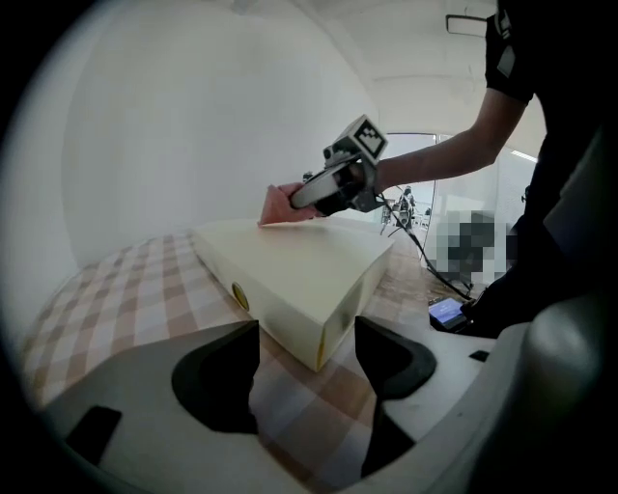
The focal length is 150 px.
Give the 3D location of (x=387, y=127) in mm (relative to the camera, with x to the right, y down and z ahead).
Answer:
(1344, -2039, 1904)

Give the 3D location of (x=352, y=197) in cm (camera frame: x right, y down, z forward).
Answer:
(7.6, -8.6, 24.1)

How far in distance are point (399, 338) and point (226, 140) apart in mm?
693

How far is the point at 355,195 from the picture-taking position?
0.238 metres

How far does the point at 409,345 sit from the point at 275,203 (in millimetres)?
221

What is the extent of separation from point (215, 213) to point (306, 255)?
1.750ft

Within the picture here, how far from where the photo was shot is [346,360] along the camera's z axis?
0.336 ft

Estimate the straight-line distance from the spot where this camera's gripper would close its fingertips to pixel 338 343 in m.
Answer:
0.033

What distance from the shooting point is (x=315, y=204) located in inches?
9.55

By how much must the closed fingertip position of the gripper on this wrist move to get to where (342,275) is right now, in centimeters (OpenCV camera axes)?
(1.8, -3.1, 0.1)

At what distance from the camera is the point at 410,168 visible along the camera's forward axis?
0.724 feet

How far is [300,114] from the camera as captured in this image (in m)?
0.657

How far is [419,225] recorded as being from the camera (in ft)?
7.784

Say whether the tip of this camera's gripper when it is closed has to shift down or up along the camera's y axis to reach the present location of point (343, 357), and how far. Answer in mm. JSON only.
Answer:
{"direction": "down", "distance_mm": 42}

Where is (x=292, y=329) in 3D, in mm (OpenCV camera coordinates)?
(-11, 55, 89)

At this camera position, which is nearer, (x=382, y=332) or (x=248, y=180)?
(x=382, y=332)

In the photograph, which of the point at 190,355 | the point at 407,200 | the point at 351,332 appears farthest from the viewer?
the point at 407,200

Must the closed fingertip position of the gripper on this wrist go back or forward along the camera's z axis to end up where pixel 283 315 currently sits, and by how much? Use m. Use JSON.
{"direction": "back", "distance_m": 0.020}

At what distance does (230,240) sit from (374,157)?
0.235 metres

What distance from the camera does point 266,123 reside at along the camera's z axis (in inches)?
21.22

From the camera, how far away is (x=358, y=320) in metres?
0.082

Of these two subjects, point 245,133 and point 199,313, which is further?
point 245,133

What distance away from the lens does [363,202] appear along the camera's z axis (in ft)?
0.799

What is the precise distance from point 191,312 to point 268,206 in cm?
18.1

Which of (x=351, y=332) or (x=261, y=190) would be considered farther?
(x=261, y=190)

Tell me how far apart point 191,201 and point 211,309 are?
0.467 m

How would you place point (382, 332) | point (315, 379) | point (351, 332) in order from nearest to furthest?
point (382, 332) < point (315, 379) < point (351, 332)
